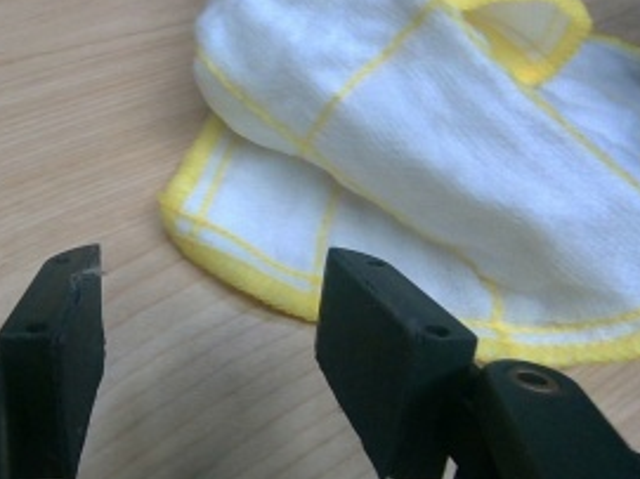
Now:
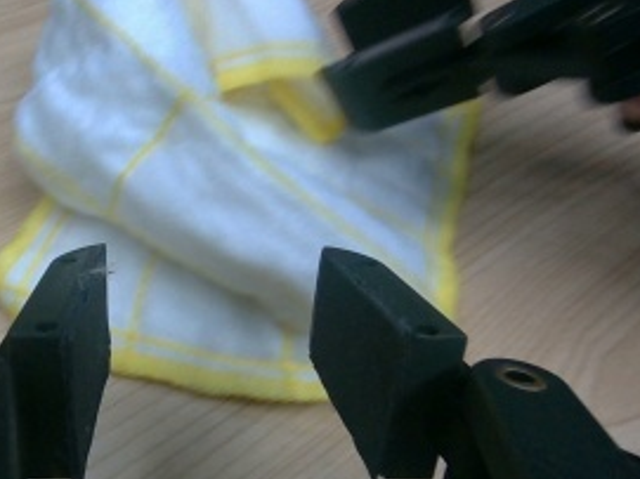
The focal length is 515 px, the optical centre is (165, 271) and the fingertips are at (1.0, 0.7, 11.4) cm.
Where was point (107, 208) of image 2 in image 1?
[305, 135]
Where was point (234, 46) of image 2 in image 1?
out of view
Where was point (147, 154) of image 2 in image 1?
[371, 73]
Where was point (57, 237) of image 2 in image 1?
[227, 169]
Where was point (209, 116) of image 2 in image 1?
[458, 29]
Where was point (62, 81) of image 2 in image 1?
out of view
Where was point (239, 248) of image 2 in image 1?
[477, 185]
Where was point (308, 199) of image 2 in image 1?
[571, 130]
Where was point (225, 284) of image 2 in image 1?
[424, 231]
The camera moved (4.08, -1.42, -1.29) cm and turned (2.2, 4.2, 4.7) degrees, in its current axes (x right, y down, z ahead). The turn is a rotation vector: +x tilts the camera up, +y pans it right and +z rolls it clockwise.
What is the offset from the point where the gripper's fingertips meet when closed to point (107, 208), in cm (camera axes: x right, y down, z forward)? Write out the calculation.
In image 1: (305, 135)
Lens distortion: small
Corrected for the turn = (305, 135) rotated by (-2.2, -4.2, -4.7) degrees = (254, 149)
Shift in x = 254 − 107 = 147 px
Pixels from centre = 254 − 165 = 89 px
Depth = (focal length × move right − pixels from centre × move ahead) / shift = (515 × 4.08 − 89 × (-1.29)) / 147 = (2101.2 − (-114.81)) / 147 = 2216.01 / 147 = 15.1 cm
Right of the camera = (x − centre x) × depth / focal length = (107 − 165) × 15.1 / 515 = -1.7 cm
Down from the camera = (y − centre y) × depth / focal length = (208 − 271) × 15.1 / 515 = -1.8 cm
From the fingertips = (right, down, depth) − fingertips = (-1.7, -1.8, 15.1) − (1.0, 0.7, 11.4) = (-2.7, -2.5, 3.7) cm
Between the fingers? no
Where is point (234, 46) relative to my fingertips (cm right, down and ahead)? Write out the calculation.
In image 1: out of view, so can't triangulate
Depth ≈ 15.6 cm
Right of the camera = (x − centre x) × depth / focal length = (234 − 165) × 15.6 / 515 = 2.1 cm
Down from the camera = (y − centre y) × depth / focal length = (46 − 271) × 15.6 / 515 = -6.8 cm
From the fingertips = (right, down, depth) − fingertips = (2.1, -6.8, 15.6) − (1.0, 0.7, 11.4) = (1.1, -7.5, 4.2) cm
Between the fingers? no
